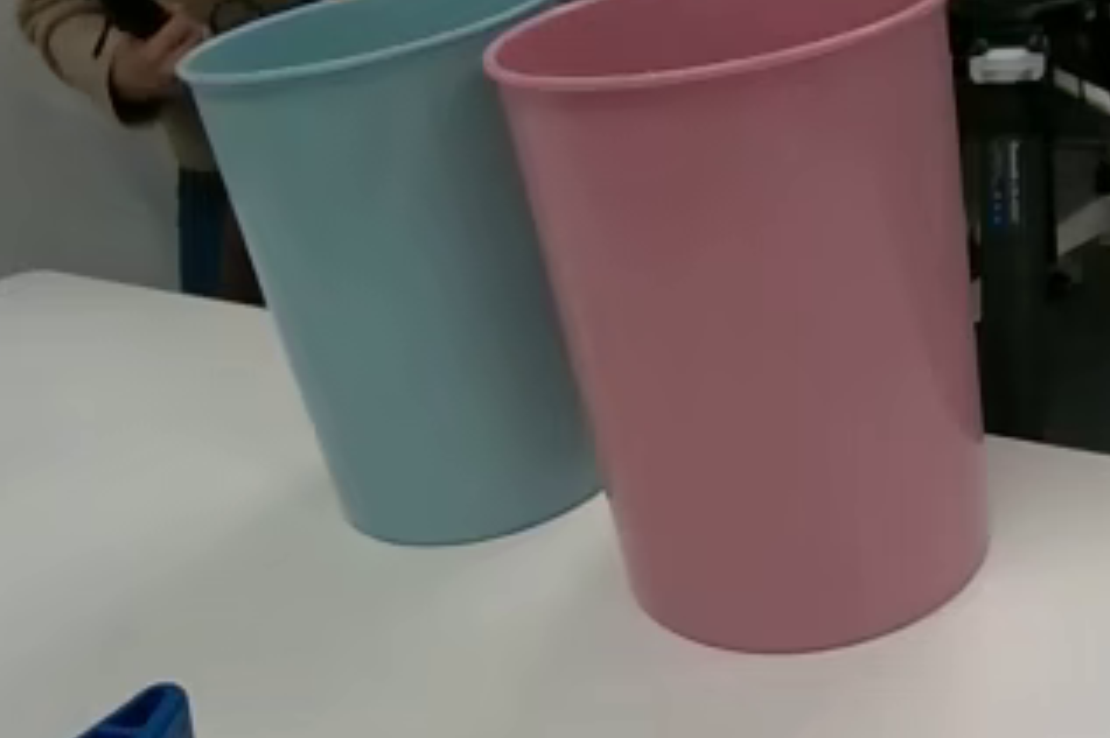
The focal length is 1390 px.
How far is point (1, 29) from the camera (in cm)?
159.7
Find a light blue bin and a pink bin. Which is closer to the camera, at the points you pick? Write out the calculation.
Light blue bin: pixel (376, 190), depth ≈ 52.8 cm
Pink bin: pixel (758, 253), depth ≈ 42.7 cm
Depths: 42.7 < 52.8
Answer: pink bin
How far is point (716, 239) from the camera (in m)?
0.426
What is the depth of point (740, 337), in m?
0.441
